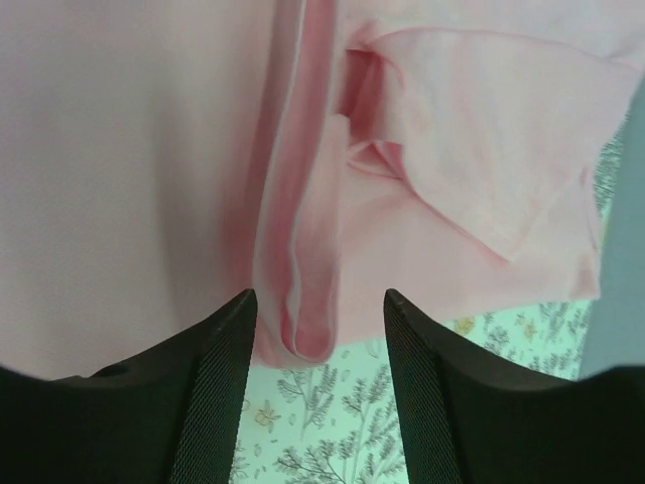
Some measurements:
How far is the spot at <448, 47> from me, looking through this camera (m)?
The camera is 0.191 metres from the spot at <448, 47>.
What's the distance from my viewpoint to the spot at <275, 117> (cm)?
16.7 centimetres or so.
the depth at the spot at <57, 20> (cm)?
The depth is 13.2 centimetres.
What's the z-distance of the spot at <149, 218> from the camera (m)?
Roughly 0.159 metres from the viewpoint.
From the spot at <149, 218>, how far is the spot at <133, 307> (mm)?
The distance is about 38 millimetres.
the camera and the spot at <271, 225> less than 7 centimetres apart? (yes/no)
No
